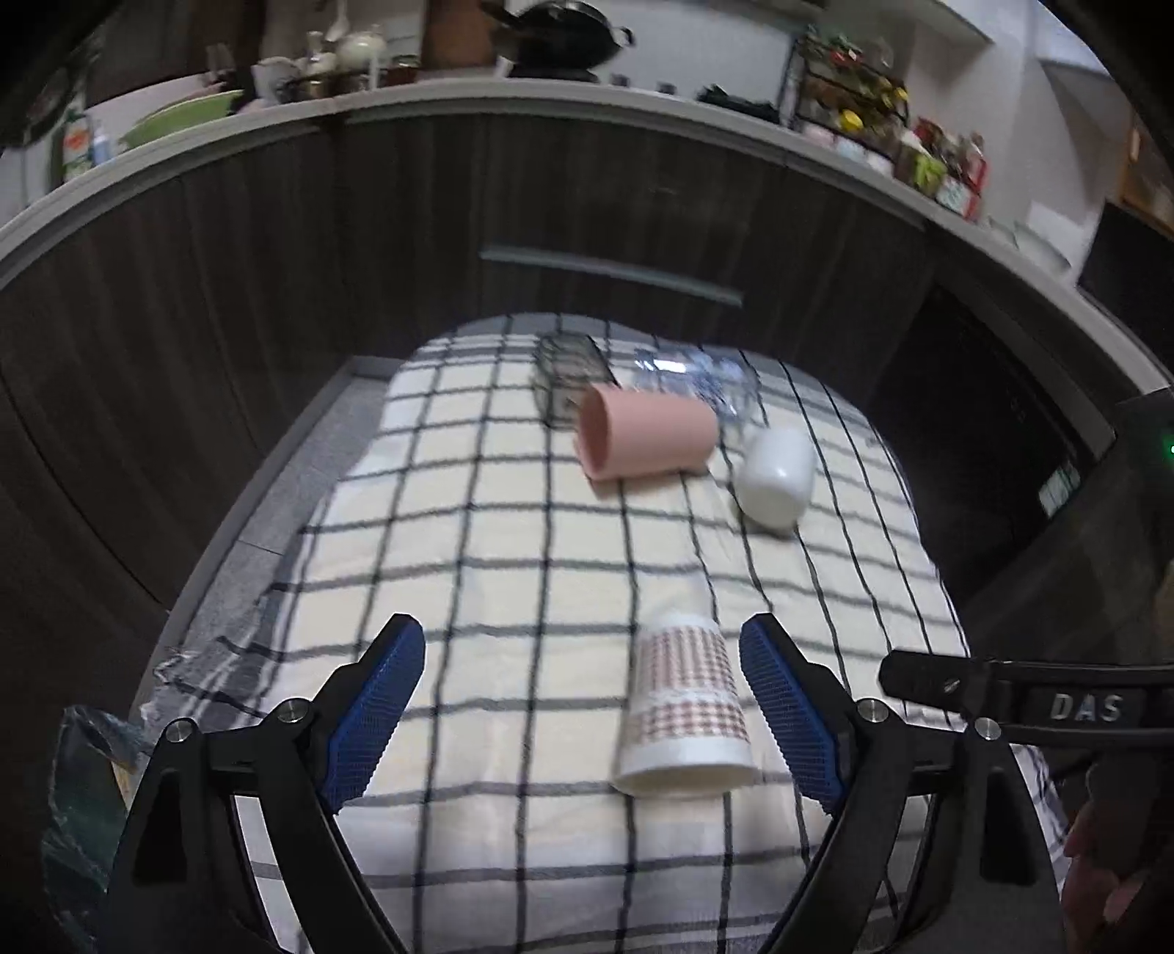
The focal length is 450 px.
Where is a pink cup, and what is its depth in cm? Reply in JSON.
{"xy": [646, 434], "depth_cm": 33.5}
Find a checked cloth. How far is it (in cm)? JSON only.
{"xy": [478, 529], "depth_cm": 32.1}
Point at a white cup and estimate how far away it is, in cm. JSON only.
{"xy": [776, 474], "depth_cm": 32.7}
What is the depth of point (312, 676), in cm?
22.8
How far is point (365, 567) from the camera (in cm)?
28.5
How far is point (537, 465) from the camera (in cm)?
37.3
